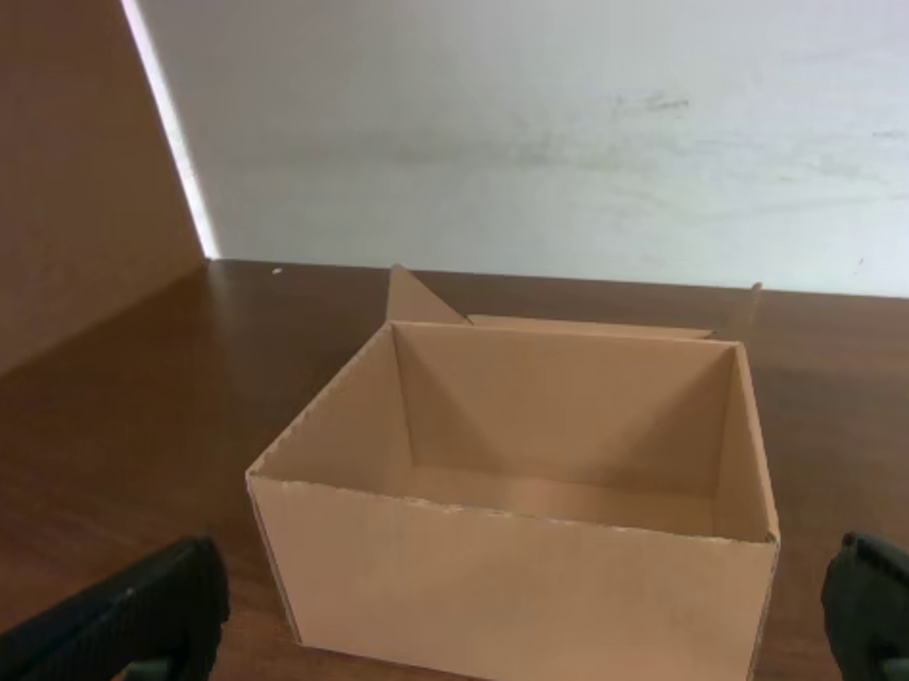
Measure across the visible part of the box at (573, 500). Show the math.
True span ≈ 19.9 cm
Edges: (277, 441), (777, 541)
Span in pixels = √((777 − 277)² + (541 − 441)²) = 510 px
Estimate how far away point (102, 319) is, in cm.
61.3
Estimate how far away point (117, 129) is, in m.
0.629
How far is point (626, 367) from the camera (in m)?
0.342
